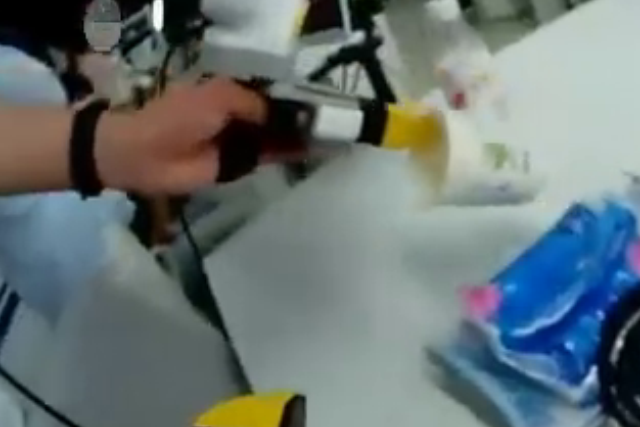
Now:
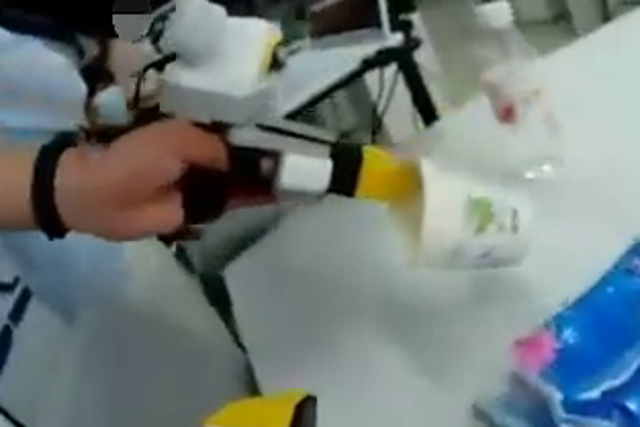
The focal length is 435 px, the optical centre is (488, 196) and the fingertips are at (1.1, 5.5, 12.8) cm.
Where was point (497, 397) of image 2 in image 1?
[449, 341]
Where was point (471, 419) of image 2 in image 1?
[425, 362]
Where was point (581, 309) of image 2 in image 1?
[523, 264]
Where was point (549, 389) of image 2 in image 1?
[489, 327]
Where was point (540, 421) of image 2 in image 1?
[486, 360]
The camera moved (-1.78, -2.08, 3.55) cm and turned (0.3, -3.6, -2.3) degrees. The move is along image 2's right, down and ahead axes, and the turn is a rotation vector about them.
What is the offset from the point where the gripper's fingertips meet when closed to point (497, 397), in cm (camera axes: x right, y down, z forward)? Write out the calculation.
Match in image 1: (449, 341)
Lens distortion: too large to triangulate
Depth ≈ 22.4 cm
Right of the camera ≈ 0.5 cm
Down from the camera ≈ 11.2 cm
From the fingertips = (right, down, depth) − fingertips = (0.5, 11.2, 22.4) − (1.1, 5.5, 12.8) = (-0.6, 5.7, 9.6) cm
Would closing now pinch that exact spot? no
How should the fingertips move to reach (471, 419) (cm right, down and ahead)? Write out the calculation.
Match in image 1: (425, 362)
Lens distortion: too large to triangulate
Depth ≈ 24.2 cm
Right of the camera ≈ -1.1 cm
Down from the camera ≈ 13.8 cm
From the fingertips = (right, down, depth) − fingertips = (-1.1, 13.8, 24.2) − (1.1, 5.5, 12.8) = (-2.2, 8.3, 11.4) cm
Would closing now pinch that exact spot? no
